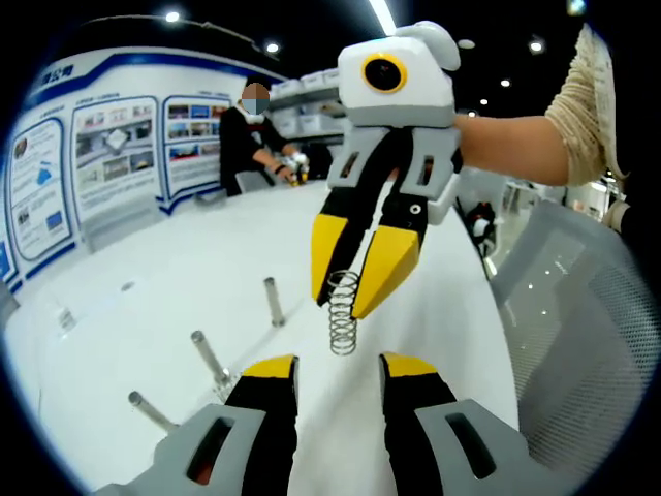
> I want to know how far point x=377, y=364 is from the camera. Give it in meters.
0.180 m.
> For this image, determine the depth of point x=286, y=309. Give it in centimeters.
25.8 cm.
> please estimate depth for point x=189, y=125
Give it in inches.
64.3 in.
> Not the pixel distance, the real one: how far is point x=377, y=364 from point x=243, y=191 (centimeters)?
140.2 cm.
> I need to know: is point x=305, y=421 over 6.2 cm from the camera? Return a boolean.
True
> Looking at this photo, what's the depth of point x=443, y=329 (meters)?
0.213 m.
